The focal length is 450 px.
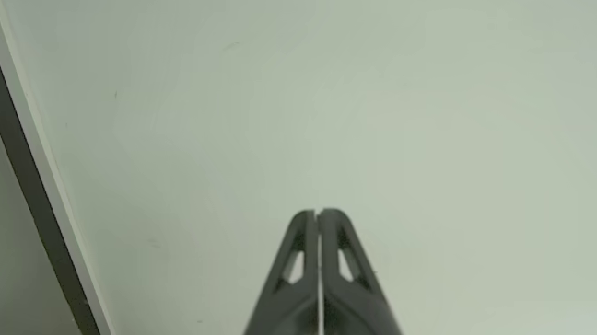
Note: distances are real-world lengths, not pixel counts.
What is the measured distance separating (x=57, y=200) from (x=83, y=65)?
240 millimetres

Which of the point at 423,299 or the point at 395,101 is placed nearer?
the point at 395,101

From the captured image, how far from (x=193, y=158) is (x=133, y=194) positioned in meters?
0.130

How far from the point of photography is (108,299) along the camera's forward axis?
865mm

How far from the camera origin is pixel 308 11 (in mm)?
585

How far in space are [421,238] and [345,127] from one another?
0.248 metres

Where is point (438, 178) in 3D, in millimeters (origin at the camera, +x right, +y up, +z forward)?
(219, -17, 698)

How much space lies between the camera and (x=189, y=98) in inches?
25.65

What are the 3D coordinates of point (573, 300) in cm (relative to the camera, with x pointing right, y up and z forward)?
(51.9, -25.1, 81.3)

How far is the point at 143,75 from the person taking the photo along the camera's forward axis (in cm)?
63.7

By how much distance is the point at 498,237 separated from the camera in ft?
2.456

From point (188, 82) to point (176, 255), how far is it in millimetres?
326

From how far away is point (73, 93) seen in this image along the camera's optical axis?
657mm

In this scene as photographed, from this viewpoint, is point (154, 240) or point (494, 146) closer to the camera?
point (494, 146)

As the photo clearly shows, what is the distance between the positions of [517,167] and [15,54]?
29.50 inches

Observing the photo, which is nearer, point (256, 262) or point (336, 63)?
point (336, 63)

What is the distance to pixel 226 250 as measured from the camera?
78.9 centimetres

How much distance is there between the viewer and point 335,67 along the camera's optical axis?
620 mm

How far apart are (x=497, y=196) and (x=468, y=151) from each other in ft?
0.334

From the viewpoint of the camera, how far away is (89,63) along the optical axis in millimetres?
633

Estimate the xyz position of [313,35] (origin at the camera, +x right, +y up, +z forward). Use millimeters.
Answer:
(21, 174, 598)
